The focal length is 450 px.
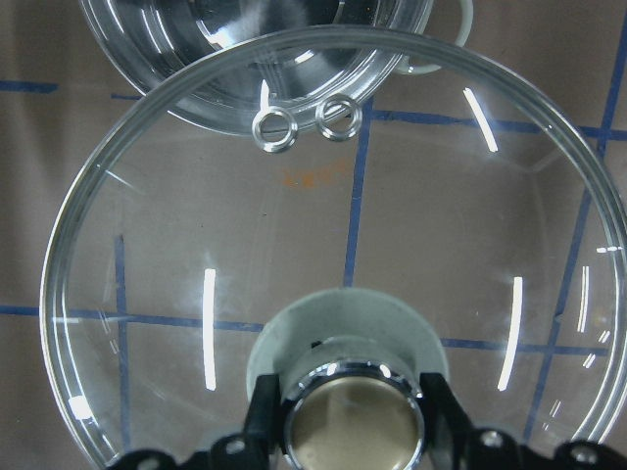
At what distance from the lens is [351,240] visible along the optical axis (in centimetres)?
47.7

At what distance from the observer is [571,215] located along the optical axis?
0.469m

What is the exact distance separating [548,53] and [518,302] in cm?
25.5

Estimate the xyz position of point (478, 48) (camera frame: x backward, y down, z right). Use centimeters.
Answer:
(-42.8, -17.4, 15.1)

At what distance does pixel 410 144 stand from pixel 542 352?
0.919ft

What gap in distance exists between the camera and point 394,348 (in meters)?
0.154

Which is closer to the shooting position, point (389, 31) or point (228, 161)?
point (389, 31)

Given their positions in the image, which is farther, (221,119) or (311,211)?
(311,211)

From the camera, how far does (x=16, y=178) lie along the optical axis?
463 millimetres

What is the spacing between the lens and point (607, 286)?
48.8 cm

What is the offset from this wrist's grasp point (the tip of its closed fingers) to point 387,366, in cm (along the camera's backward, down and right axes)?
(2.5, -2.0, 0.9)

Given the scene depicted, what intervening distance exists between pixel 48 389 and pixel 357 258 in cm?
39.1

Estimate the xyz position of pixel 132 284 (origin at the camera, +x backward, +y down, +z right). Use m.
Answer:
(-0.491, 0.057, -0.203)

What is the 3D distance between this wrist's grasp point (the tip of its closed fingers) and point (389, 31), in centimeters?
13.9

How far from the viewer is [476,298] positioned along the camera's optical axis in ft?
1.616

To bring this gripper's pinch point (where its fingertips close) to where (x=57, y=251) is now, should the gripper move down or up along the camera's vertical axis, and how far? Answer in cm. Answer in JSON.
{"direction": "up", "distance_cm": 5.2}

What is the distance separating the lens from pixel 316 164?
457mm

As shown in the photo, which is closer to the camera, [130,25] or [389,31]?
[389,31]

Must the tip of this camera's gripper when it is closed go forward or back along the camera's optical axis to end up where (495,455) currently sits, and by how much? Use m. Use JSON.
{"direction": "back", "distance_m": 0.054}

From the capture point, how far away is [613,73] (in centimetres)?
43.3

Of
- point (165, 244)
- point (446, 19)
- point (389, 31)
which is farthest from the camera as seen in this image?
point (165, 244)

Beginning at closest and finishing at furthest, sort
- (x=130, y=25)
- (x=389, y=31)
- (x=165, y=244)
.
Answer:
(x=389, y=31) → (x=130, y=25) → (x=165, y=244)

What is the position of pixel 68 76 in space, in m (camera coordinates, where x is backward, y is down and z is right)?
(-0.437, -0.150, -0.244)

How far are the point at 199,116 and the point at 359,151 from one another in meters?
0.177

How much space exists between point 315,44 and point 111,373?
459mm

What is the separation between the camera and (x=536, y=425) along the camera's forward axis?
0.534 metres

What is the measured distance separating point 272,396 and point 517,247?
1.334 ft
